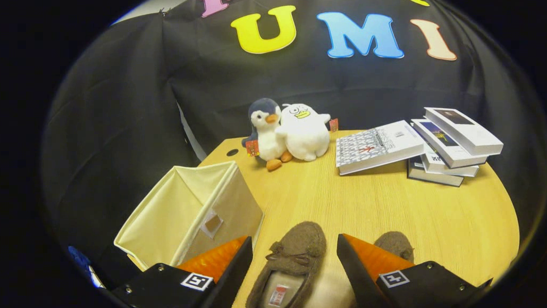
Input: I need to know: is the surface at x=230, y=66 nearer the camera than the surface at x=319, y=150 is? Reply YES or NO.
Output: NO.
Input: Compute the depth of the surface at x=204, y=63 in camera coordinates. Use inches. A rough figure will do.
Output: The surface at x=204, y=63 sits about 31 inches away.
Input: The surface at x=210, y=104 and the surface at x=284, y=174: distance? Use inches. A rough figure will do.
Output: Close to 27 inches.
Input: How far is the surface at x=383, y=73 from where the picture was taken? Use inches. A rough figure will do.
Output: 23 inches or so.
